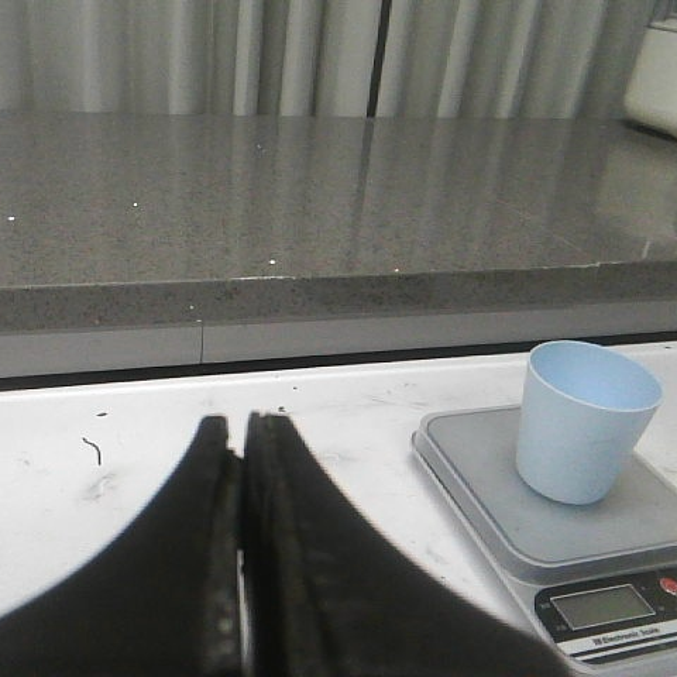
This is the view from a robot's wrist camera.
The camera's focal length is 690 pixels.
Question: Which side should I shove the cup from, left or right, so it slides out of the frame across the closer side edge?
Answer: Left.

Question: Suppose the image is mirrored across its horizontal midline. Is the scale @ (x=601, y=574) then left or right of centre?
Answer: Right.

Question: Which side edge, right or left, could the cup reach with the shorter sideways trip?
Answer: Right.

